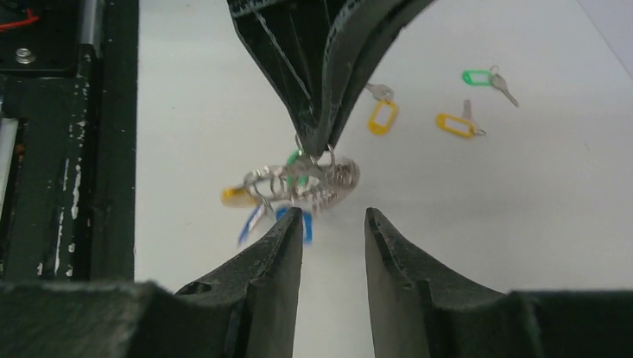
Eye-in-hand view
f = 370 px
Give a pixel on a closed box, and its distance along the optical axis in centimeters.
No closed box in this image
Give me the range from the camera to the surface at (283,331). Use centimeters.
About 8.6 cm
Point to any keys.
(455,124)
